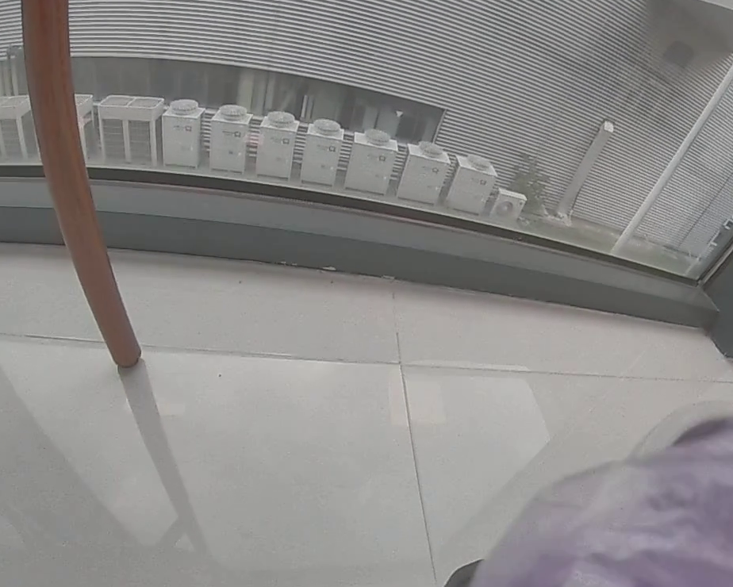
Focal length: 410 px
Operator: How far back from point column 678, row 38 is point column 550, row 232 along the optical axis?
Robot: 7.6 inches
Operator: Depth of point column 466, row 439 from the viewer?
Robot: 14.3 inches
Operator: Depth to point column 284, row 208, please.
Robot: 19.5 inches
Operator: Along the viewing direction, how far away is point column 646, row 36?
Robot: 15.7 inches
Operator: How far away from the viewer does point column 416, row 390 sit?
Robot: 15.6 inches
